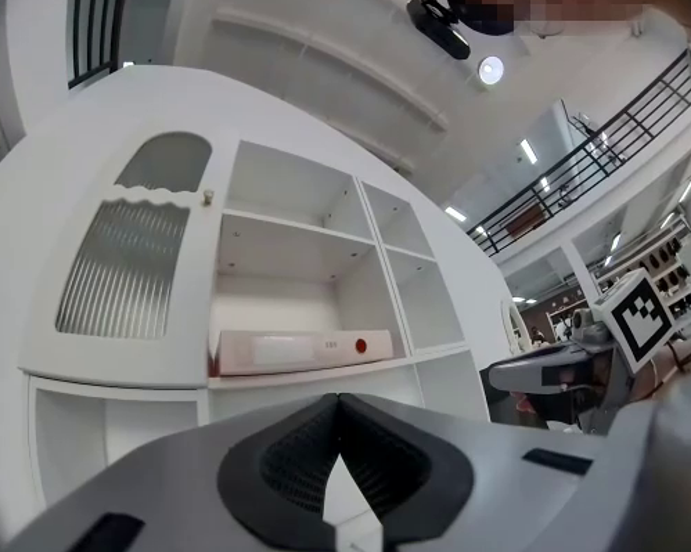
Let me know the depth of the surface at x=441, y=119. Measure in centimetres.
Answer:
About 385.6 cm
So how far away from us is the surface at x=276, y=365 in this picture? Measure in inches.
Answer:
About 10.2 in
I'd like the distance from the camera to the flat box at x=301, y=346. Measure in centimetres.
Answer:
About 29.0 cm
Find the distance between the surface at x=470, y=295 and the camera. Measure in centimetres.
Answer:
About 127.2 cm
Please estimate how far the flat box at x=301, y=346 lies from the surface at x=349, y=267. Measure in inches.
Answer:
About 14.3 in
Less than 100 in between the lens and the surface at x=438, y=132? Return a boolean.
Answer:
False
